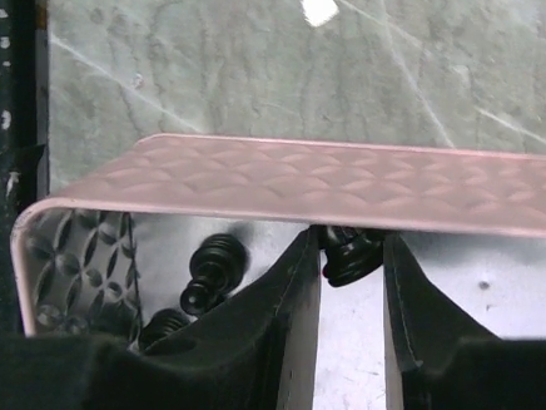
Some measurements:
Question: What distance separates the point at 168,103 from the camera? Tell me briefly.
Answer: The camera is 15.8 cm from the point at 168,103.

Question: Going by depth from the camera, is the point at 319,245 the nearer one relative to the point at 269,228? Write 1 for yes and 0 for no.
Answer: 1

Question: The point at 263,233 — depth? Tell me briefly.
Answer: That's 16.2 cm.

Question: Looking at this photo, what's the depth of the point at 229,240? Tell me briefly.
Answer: The depth is 16.4 cm.

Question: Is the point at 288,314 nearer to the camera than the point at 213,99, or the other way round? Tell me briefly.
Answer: Pretty sure it's the point at 288,314.

